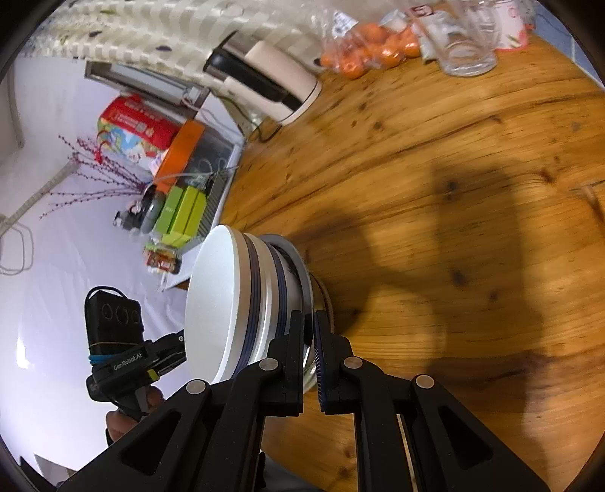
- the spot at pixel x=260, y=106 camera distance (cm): 42.9
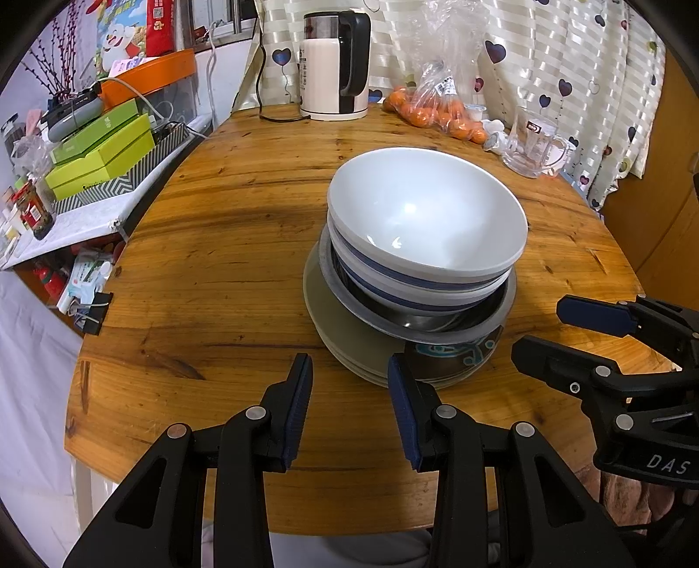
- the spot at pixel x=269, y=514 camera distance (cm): 12.0
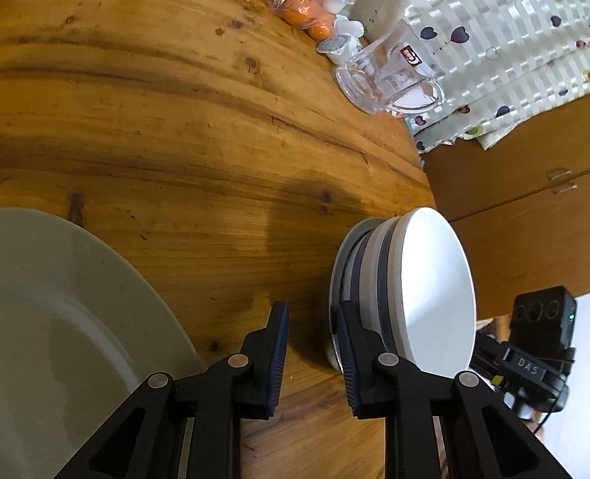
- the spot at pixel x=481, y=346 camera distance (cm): 15.9
